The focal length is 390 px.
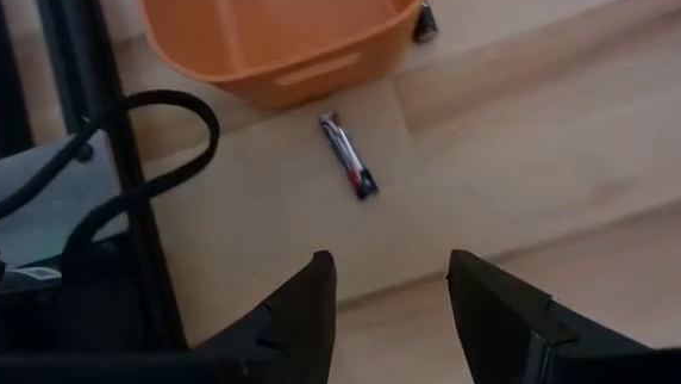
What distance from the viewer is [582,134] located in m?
0.171

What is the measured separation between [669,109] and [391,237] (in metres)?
0.136

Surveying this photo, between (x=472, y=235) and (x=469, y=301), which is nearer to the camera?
(x=469, y=301)

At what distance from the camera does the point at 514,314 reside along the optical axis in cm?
6.6

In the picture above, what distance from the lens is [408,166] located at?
180 mm

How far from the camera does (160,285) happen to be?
0.585 feet

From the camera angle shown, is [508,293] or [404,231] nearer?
[508,293]

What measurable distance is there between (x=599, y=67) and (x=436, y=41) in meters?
0.075

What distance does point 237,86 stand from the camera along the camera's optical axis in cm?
14.0

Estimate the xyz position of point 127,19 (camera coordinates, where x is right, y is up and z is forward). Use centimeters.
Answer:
(-11.2, 9.1, 20.8)

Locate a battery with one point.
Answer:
(348,156)

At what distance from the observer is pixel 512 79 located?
0.581ft

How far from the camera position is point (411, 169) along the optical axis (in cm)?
17.9

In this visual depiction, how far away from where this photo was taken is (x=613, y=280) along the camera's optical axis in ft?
0.534

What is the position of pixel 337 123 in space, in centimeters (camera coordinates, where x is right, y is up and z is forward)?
(-0.1, 3.3, 18.5)

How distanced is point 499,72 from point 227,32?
0.133 metres

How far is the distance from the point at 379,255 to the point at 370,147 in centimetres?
5.1

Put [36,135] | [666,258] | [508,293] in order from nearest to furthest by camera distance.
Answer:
[508,293] → [666,258] → [36,135]
